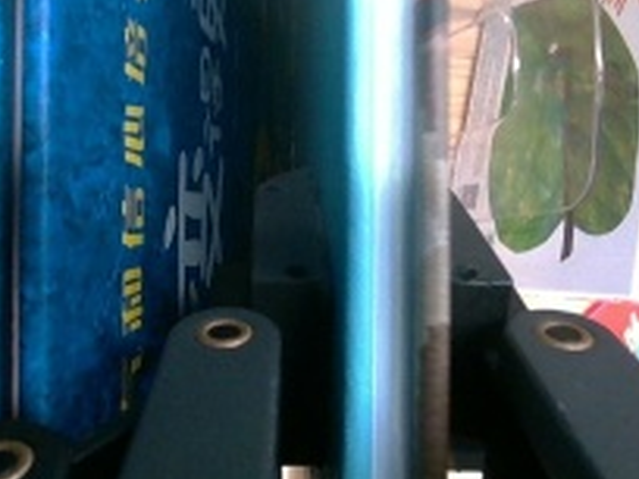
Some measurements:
So which is further, the point at 67,117 or the point at 465,173? the point at 465,173
The point at 67,117 from the point at 524,233, distance? Measure in inches. 11.2 inches
So how far away from us is the point at 29,349 in this picture? Measure in inches. 2.8 inches
How far does the camera sit from the point at 524,233? Measure in inches. 12.9 inches
How much distance separates the camera from the point at 458,64? Measure in inches. 15.7 inches
